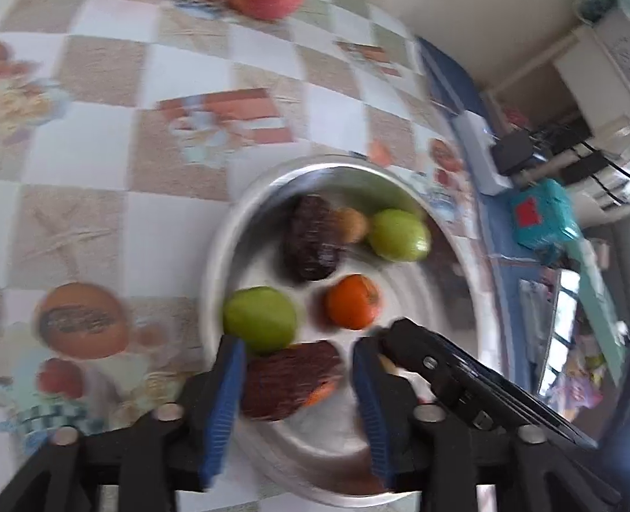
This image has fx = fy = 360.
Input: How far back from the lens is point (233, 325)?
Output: 162 mm.
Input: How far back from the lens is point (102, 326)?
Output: 156 mm.
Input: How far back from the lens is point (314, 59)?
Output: 302 mm.
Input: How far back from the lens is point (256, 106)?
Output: 246 mm.
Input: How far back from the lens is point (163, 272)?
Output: 183 mm.
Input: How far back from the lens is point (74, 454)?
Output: 52 mm.
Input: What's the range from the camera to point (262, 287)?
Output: 174 mm.
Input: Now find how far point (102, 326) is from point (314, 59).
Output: 288 mm.
